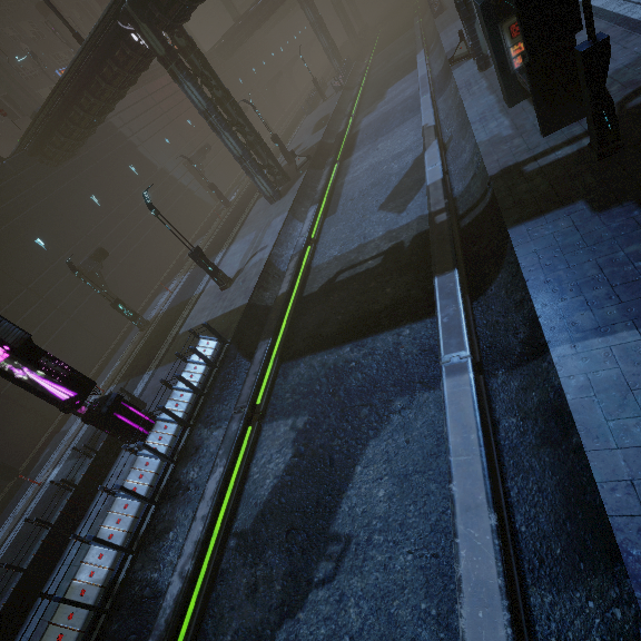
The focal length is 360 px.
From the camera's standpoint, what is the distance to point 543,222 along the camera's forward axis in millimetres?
8486

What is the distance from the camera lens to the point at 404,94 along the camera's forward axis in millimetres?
27473

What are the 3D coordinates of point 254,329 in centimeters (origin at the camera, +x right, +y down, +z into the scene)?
(-277, 40, 1470)

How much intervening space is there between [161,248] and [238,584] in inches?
1134

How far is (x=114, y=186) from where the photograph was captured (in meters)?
28.9

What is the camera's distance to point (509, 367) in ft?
24.5

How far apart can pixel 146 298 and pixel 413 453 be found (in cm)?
2600

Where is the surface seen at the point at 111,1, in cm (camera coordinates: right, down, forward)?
(-972, -1479, 1656)

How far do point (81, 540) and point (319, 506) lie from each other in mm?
6220

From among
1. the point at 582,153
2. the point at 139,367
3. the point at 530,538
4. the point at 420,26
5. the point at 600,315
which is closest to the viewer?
the point at 530,538

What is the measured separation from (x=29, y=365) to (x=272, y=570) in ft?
27.3

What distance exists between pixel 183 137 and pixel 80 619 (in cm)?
4081

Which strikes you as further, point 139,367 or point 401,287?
point 139,367

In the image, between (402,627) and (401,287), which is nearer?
(402,627)

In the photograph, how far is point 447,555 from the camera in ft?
19.8

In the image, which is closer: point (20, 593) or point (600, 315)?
point (600, 315)

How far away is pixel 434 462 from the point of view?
23.8ft

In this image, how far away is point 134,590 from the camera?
845 centimetres

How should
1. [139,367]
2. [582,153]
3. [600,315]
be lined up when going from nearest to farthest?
[600,315]
[582,153]
[139,367]

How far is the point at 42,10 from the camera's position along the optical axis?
109 feet

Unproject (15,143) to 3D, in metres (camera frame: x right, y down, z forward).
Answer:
(-29.89, -17.32, 34.21)

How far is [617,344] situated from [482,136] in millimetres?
10200

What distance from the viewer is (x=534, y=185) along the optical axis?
957 centimetres
